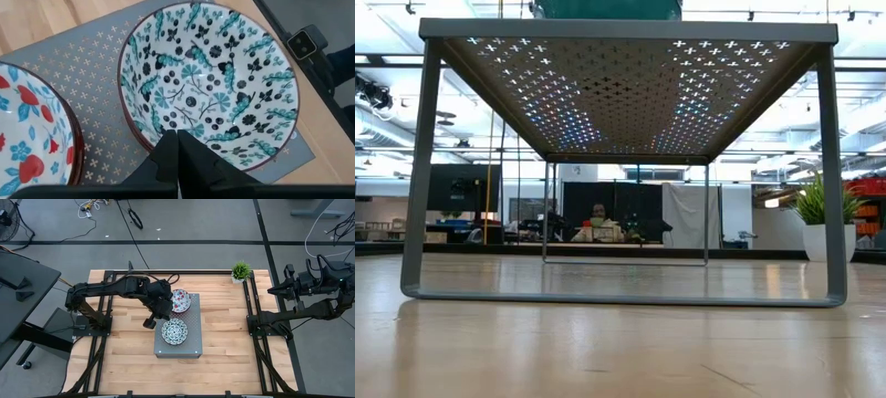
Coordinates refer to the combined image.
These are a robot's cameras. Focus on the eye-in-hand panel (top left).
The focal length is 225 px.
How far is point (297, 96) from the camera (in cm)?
14.5
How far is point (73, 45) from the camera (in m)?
0.233
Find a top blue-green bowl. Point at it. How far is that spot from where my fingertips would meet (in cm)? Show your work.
Where the fingertips would meet: pixel (178, 142), depth ≈ 11.0 cm
Top blue-green bowl: pixel (211, 74), depth ≈ 19.1 cm
Ahead = object depth - fingertip depth = 19.1 - 11.0 = 8.1 cm
Right of the fingertips ≈ 3.6 cm
Down from the fingertips ≈ -4.4 cm
Straight-line distance = √(ahead² + right² + down²) = √(8.1² + 3.6² + (-4.4)²) = 9.9 cm
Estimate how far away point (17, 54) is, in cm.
22.6
